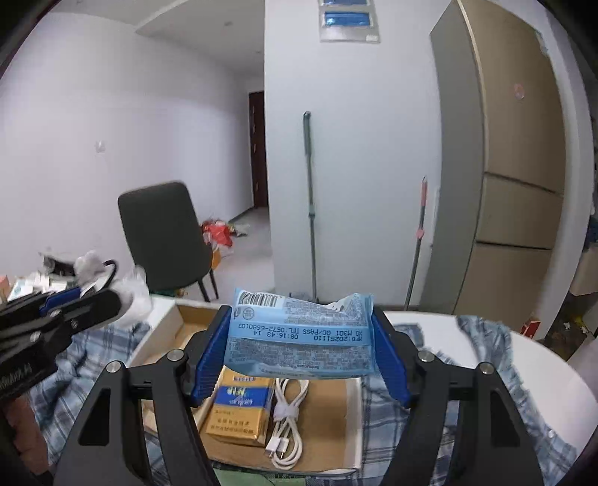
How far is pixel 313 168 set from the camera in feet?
3.745

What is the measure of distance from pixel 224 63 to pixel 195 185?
1892 mm

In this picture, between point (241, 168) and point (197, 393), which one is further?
point (241, 168)

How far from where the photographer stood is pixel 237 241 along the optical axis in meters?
2.710

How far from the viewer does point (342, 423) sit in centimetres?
17.1

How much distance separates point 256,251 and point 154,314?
2.100m

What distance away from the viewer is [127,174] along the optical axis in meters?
1.414

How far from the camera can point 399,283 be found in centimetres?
128.8

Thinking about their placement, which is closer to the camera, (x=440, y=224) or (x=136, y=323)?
(x=136, y=323)

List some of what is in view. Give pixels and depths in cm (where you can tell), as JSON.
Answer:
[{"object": "yellow-and-blue carton", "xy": [239, 411], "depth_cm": 16.6}, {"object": "tall fridge", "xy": [512, 179]}, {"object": "dark chair", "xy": [165, 231], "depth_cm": 87.8}, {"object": "coiled white cable", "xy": [288, 423]}, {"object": "blue plaid cloth", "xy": [446, 439]}]

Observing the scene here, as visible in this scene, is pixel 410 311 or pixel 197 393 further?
pixel 410 311

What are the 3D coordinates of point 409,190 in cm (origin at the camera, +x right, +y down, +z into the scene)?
(58.2, -31.1, 107.4)

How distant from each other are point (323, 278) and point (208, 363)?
4.345 ft

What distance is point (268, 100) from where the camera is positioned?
1.042 metres

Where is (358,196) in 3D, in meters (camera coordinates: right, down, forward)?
(0.317, -0.281, 1.147)

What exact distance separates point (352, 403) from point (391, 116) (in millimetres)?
1198

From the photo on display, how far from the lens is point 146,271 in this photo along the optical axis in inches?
36.38

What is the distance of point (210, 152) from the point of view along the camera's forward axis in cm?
258.8
